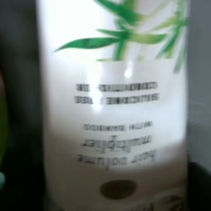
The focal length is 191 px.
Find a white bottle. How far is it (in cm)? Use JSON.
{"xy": [114, 105], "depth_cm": 6.8}
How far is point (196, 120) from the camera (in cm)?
10.4
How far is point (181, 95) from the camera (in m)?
0.078
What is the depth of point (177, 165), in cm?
7.8
